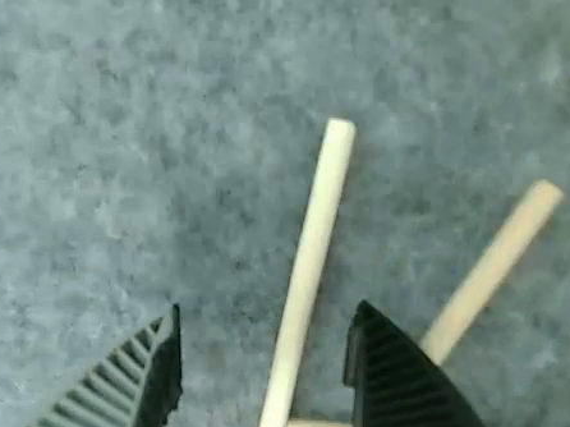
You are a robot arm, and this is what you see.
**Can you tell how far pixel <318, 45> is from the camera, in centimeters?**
12.8 cm

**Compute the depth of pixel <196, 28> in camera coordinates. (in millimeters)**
127 mm

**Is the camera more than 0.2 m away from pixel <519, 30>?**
no

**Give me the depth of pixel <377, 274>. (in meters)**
0.138 m

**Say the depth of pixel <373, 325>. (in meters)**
0.119 m

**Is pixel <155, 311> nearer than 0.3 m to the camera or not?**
yes

